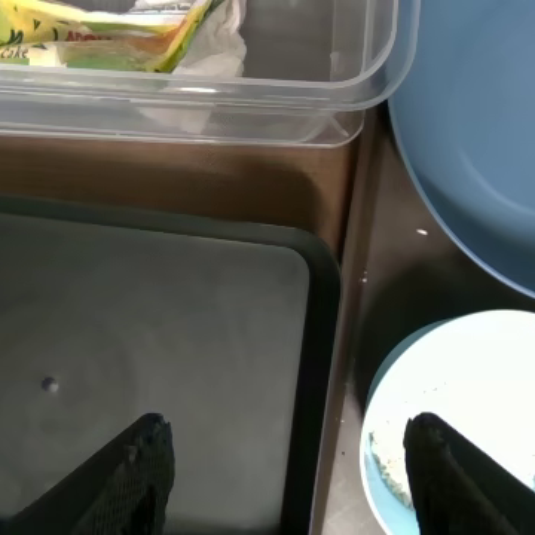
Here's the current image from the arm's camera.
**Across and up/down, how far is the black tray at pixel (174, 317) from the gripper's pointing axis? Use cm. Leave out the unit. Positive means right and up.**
[-6, -6]

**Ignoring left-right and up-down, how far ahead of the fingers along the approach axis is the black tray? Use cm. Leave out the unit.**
14

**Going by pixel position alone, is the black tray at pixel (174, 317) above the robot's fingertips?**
yes

